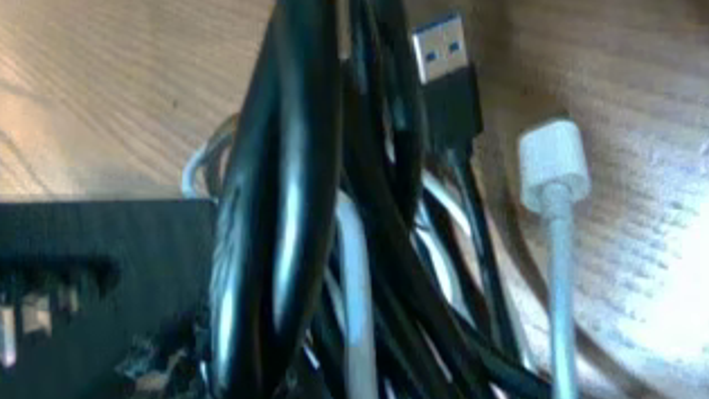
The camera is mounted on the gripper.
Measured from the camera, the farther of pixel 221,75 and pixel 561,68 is pixel 221,75.
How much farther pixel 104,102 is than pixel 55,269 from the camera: 10 in.
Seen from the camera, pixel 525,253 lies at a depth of 7 in.
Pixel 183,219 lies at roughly 4 in from the camera.
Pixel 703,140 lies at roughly 6 in from the camera.
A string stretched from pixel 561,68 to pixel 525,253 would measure 2 in.
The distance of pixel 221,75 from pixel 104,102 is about 4 in.
